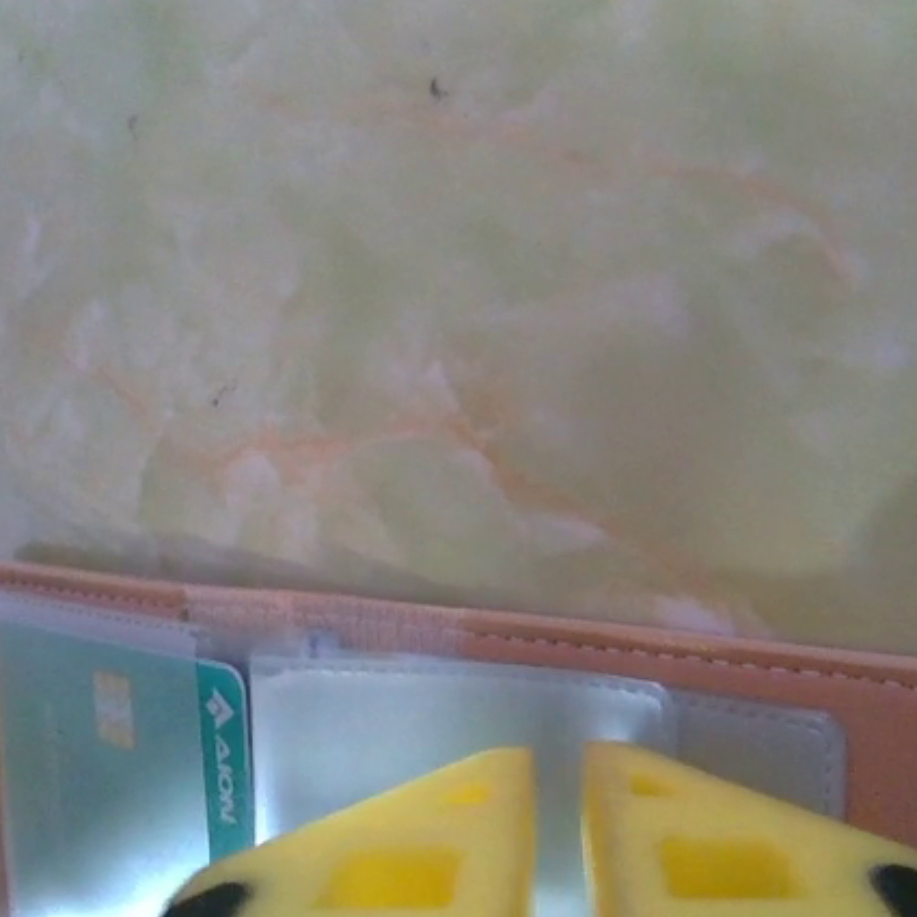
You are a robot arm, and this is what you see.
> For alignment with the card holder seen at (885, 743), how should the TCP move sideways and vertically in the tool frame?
Right: 33 millimetres, then up: 10 millimetres.
